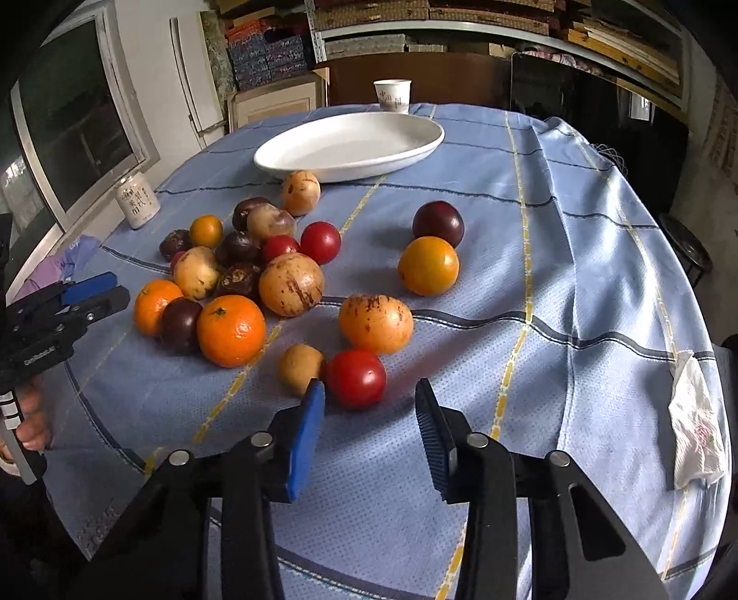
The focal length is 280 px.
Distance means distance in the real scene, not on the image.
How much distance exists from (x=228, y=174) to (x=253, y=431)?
16.91 inches

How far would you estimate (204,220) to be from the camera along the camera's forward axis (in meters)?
0.24

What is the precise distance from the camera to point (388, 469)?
0.12m

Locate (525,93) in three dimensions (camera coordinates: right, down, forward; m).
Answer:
(0.680, -0.980, 0.825)

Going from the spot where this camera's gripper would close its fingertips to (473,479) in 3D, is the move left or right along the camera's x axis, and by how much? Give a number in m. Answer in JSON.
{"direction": "right", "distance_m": 0.026}

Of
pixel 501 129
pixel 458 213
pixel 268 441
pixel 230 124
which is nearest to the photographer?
pixel 268 441

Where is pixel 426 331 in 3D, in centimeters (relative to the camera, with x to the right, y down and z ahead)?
(3.3, 1.0, 17.0)

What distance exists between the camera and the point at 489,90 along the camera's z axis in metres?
0.88

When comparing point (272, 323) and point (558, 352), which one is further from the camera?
point (272, 323)

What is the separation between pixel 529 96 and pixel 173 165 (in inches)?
70.86

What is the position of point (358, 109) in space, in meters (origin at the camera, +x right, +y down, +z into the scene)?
(-0.030, -0.492, 0.551)

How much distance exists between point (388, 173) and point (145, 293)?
0.918 ft

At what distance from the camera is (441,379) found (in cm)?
13.9

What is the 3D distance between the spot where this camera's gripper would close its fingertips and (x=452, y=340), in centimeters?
6.2

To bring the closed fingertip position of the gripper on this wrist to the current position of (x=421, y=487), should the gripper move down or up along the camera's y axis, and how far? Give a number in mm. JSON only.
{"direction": "down", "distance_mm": 44}

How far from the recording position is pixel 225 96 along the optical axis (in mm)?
1171

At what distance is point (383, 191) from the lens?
27.7cm

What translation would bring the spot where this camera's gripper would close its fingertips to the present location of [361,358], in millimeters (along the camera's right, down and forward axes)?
(-6, -15, 8)

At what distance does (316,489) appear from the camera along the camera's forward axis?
115 millimetres

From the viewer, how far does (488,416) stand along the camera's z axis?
132mm

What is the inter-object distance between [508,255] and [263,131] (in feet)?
2.12

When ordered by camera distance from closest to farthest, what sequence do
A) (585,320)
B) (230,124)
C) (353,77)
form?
(585,320) < (353,77) < (230,124)

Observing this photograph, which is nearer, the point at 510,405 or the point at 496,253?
the point at 510,405

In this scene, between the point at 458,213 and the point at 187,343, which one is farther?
the point at 458,213

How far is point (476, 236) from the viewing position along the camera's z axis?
219 mm

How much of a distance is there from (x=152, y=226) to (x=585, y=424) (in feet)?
1.80

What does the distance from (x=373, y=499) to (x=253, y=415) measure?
80mm
